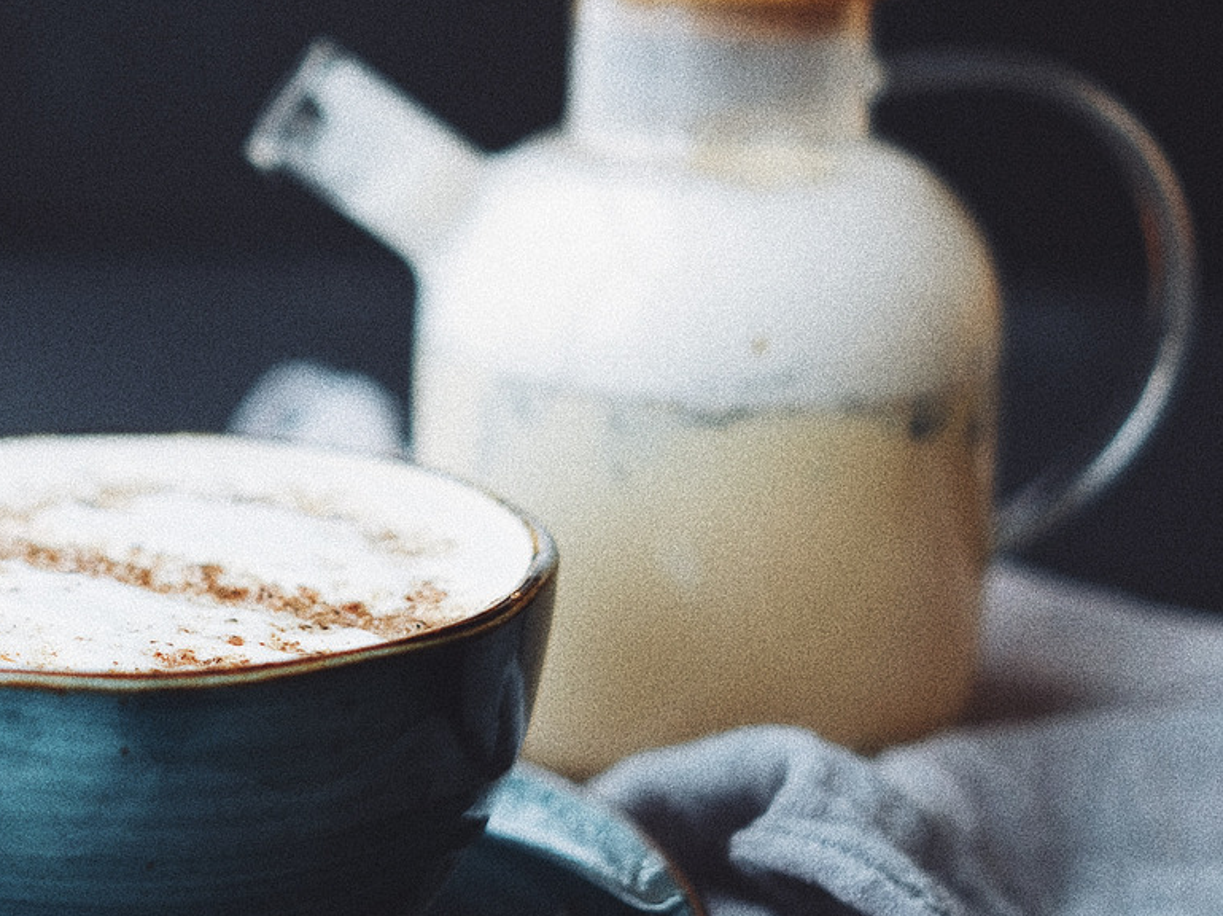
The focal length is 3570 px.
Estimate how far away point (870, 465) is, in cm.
59.7
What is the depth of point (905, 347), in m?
0.597
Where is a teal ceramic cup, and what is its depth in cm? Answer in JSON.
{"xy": [97, 829], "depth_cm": 45.3}
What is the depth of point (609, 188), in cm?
60.7
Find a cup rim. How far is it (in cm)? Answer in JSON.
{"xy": [85, 679], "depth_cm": 44.6}
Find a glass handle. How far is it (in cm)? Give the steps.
Pixel: (1156, 239)
Edge pixels: (1045, 61), (1122, 473)
Size in pixels = √((1122 − 1045)² + (473 − 61)²) = 419 px
Physical size ≈ 7.8 cm
Depth = focal length × physical size / size in pixels = 3570 × 7.8 / 419 = 66.5 cm
